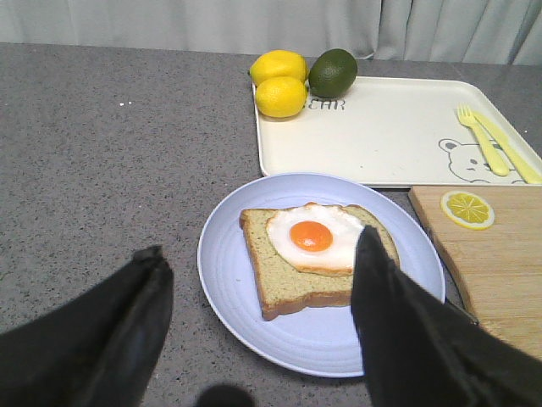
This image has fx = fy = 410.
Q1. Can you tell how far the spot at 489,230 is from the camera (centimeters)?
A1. The camera is 45 centimeters from the spot at 489,230.

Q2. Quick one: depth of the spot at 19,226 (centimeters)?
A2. Maybe 42 centimeters.

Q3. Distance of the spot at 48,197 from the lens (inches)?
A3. About 18 inches.

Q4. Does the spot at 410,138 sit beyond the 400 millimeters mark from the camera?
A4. yes

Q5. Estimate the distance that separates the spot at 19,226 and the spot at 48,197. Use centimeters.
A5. It comes to 4 centimeters.

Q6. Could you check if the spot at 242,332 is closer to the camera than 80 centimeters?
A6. yes

